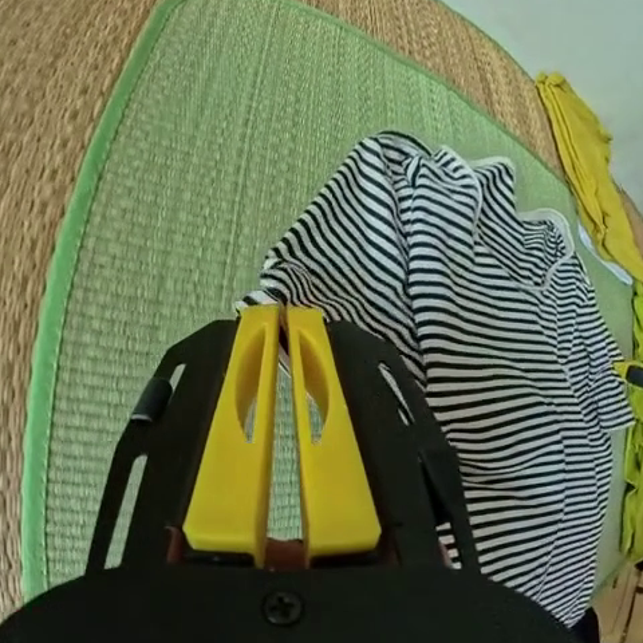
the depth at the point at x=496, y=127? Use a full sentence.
The photo places the point at x=496, y=127 at a depth of 60.1 centimetres.
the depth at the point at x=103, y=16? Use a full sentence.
The photo places the point at x=103, y=16 at a depth of 26.1 centimetres.
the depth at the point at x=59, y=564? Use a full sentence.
The photo places the point at x=59, y=564 at a depth of 18.2 centimetres.
